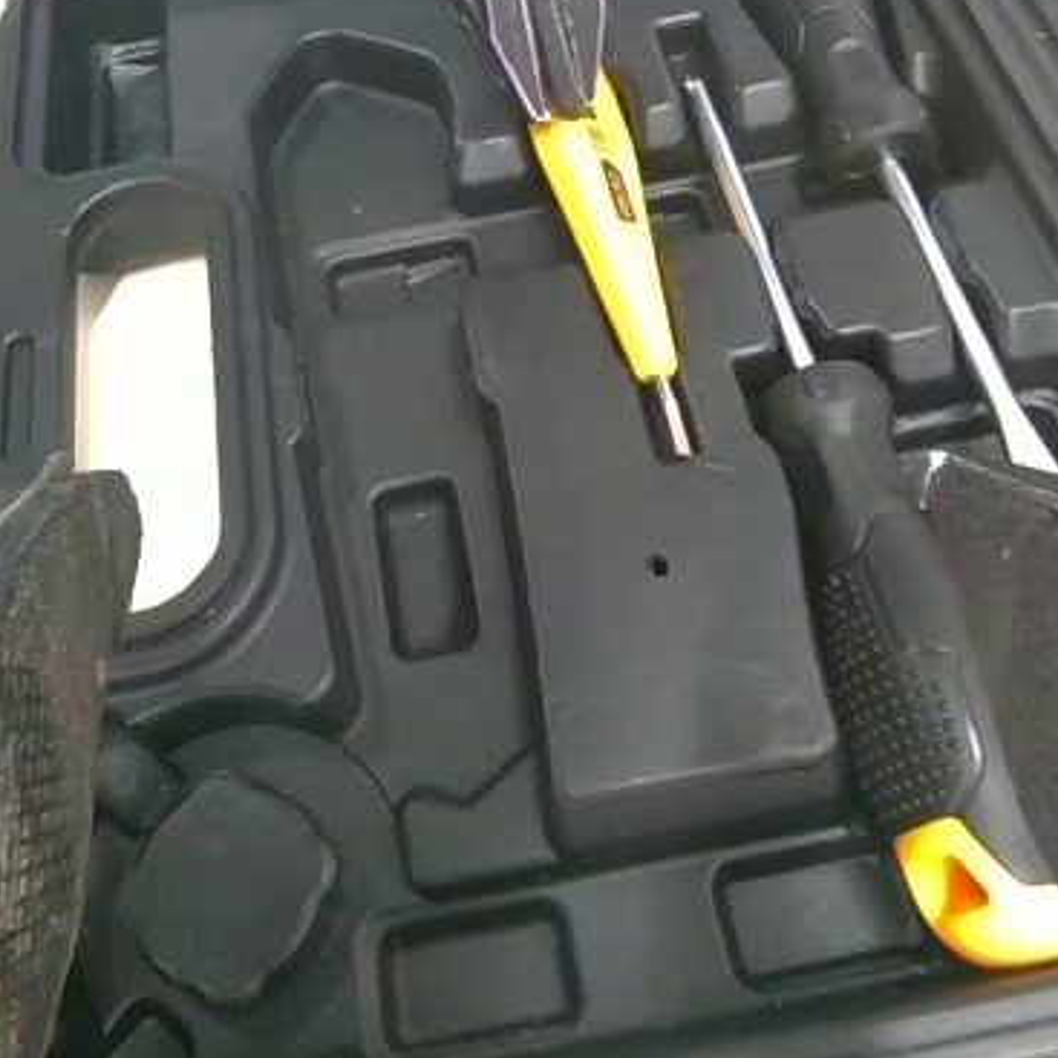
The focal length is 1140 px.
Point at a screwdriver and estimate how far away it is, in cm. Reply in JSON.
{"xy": [929, 771], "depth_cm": 14.6}
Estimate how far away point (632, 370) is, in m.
0.185
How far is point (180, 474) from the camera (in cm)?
19.3
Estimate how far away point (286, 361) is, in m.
0.192
